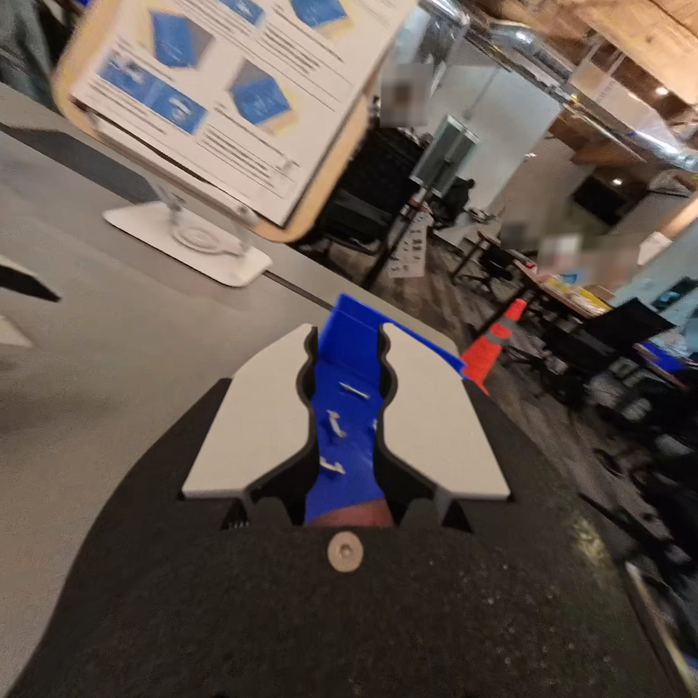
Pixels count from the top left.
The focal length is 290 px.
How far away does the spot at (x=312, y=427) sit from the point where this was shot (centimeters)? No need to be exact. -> It's about 8 cm away.
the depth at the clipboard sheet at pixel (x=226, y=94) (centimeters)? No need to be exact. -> 37 cm or so.
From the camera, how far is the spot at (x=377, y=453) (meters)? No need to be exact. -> Roughly 0.07 m.
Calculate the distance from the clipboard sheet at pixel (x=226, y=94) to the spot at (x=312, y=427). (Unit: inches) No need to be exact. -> ~18 in
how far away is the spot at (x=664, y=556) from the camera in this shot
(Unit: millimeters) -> It's 1434 mm away.
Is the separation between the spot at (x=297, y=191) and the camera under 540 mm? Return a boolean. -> True
